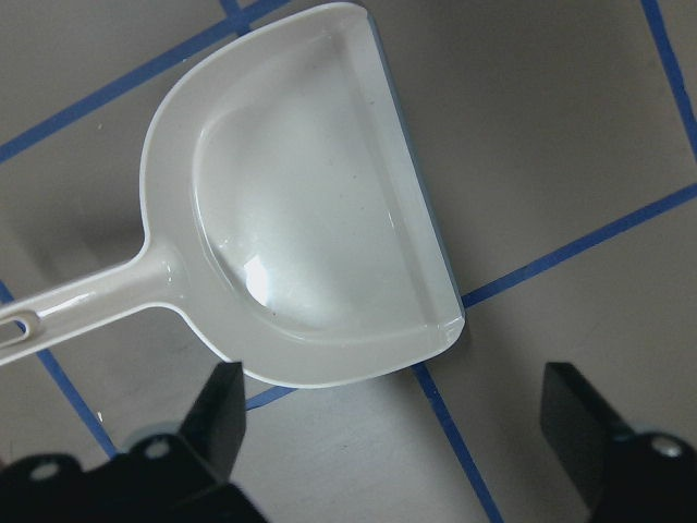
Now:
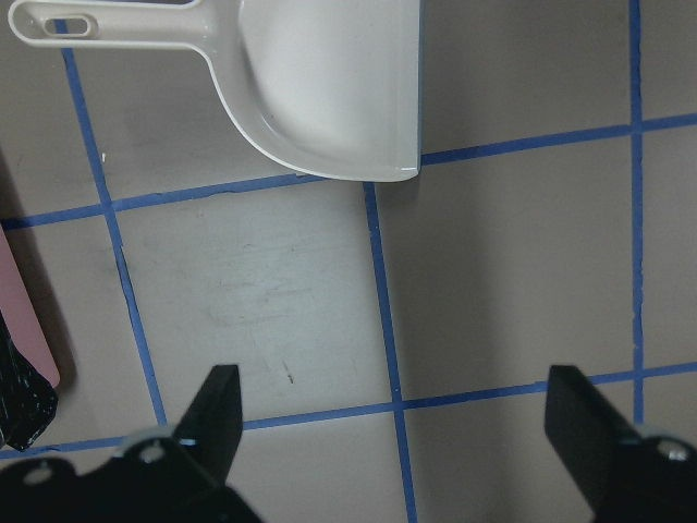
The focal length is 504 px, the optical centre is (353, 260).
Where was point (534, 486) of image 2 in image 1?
out of view
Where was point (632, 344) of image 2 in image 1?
out of view
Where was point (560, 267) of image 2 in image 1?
[667, 369]
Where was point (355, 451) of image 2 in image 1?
out of view
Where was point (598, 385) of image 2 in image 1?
out of view
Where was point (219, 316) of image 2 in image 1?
out of view
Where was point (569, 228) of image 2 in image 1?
[663, 322]
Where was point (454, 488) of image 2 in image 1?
out of view
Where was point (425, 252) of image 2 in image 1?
[501, 402]
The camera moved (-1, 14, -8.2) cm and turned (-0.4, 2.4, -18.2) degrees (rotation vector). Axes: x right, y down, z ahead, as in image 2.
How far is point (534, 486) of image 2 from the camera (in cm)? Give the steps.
Match in image 1: out of view, so can't triangulate
Estimated depth ~ 49.8 cm
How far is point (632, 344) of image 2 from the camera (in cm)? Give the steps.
Match in image 1: out of view, so can't triangulate
Estimated depth ~ 47.8 cm
